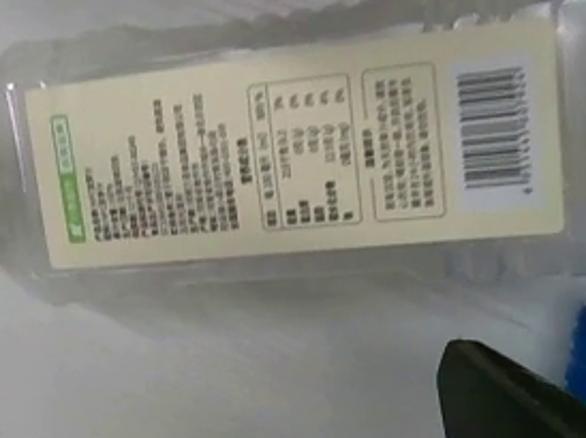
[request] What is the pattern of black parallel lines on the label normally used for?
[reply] Scanning to identify a product
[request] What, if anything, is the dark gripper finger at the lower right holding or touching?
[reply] The visible gripper finger does not appear to be holding or touching anything.
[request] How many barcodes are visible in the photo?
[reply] One barcode
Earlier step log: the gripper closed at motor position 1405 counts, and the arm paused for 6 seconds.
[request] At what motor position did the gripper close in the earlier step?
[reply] 1405 counts
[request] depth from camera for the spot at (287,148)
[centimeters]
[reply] around 21.7 cm
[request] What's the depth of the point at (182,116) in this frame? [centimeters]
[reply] around 22.1 cm
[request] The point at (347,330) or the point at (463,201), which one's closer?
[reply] the point at (463,201)
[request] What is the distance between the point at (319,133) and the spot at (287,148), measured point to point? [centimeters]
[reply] around 0.9 cm
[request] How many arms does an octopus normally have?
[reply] Eight arms
